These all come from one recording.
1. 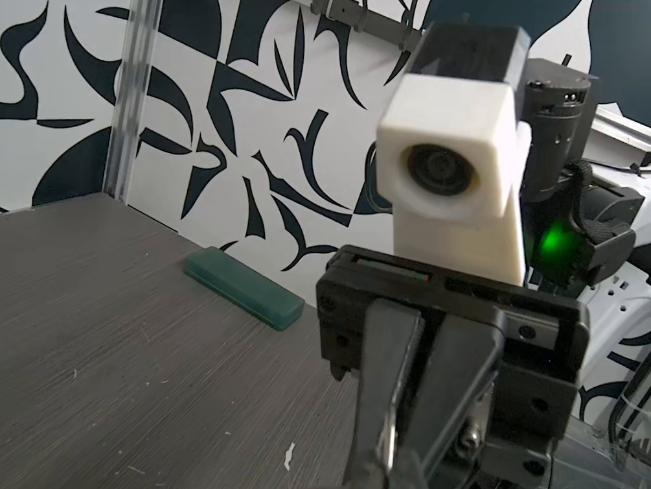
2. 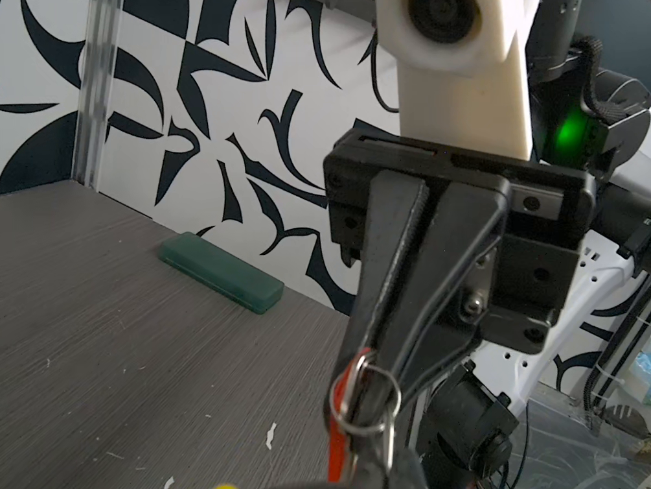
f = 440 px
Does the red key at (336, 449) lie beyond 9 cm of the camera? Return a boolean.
true
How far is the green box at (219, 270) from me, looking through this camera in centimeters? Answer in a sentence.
In this image, the depth of the green box at (219, 270) is roughly 70.9 cm.
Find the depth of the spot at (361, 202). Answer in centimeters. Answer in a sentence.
The spot at (361, 202) lies at roughly 17.2 cm from the camera.
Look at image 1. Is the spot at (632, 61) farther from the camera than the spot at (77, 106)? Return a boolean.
false
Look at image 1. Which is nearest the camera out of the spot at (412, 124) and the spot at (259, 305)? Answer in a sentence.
Weighing the spot at (412, 124) against the spot at (259, 305) for camera distance, the nearer is the spot at (412, 124).
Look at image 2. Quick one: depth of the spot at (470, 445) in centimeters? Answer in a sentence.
The distance between the lens and the spot at (470, 445) is 42.7 cm.
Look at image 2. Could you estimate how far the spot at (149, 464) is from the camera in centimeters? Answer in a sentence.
In camera coordinates, the spot at (149, 464) has a depth of 44.5 cm.
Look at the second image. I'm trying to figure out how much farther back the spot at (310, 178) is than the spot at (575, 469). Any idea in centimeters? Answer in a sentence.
The spot at (310, 178) sits deeper in the scene than the spot at (575, 469), by 19.5 cm.
